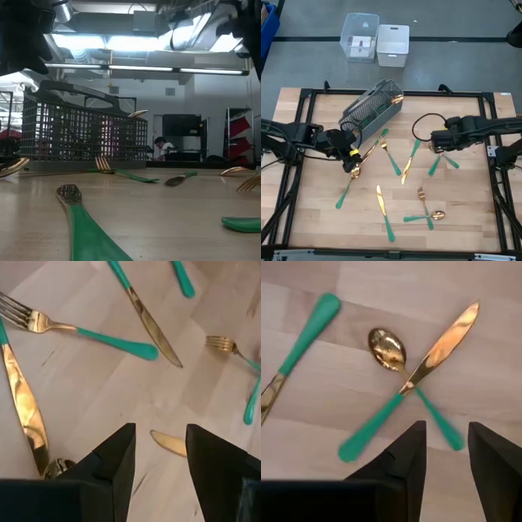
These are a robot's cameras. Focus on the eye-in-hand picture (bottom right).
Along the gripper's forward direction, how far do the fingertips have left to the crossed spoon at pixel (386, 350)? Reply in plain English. Only counting the approach direction, the crossed spoon at pixel (386, 350) is forward of the fingertip plane by 173 millimeters.
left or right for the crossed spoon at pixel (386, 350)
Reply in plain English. Horizontally, the crossed spoon at pixel (386, 350) is offset from the gripper to the left.
